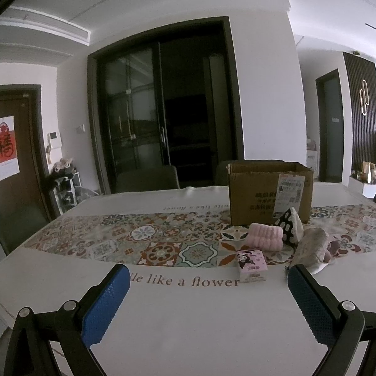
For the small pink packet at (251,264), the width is 5.2 centimeters.
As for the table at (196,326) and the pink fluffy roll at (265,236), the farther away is the pink fluffy roll.
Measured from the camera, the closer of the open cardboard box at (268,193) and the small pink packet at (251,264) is the small pink packet.
